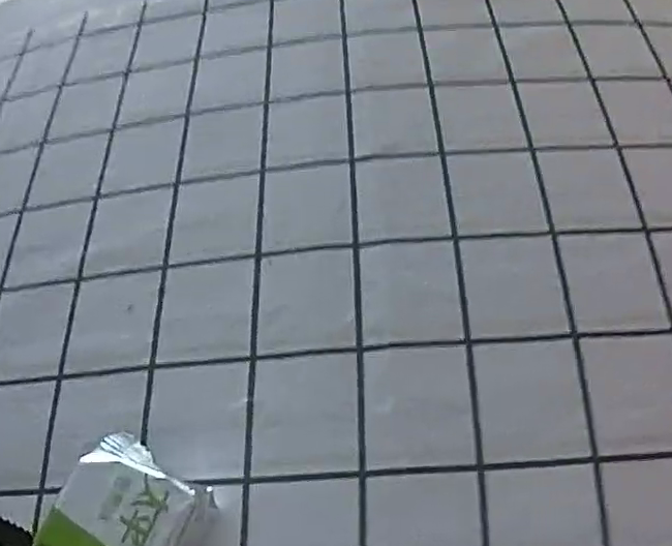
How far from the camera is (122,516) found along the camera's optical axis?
22.2cm

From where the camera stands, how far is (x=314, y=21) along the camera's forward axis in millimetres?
396

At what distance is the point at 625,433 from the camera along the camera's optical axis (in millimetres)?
239

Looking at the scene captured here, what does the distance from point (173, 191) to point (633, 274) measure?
19.3 cm

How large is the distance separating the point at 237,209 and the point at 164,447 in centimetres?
10.8

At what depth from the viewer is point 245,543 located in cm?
23.2

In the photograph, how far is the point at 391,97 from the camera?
13.79 inches

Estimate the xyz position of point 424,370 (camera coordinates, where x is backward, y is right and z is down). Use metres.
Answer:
(-0.262, 0.030, 0.033)

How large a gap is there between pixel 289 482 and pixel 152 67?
0.813 feet

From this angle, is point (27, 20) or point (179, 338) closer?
point (179, 338)

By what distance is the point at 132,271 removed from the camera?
308mm

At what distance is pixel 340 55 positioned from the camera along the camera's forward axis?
14.76 inches

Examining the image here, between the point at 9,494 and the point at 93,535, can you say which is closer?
the point at 93,535

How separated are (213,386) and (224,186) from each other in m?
0.10

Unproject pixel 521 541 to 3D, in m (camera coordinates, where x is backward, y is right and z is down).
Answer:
(-0.222, 0.058, 0.080)

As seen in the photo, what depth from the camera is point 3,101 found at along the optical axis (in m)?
0.40

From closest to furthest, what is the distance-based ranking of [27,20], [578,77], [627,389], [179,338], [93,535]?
[93,535] < [627,389] < [179,338] < [578,77] < [27,20]

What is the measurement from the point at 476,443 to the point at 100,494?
0.12 m

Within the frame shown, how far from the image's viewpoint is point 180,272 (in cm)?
30.4

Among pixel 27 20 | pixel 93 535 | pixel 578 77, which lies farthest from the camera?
pixel 27 20

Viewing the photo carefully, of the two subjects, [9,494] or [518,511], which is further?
[9,494]

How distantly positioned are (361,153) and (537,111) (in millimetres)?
82

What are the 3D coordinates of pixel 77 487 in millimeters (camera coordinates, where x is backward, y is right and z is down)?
(-229, -83, 67)
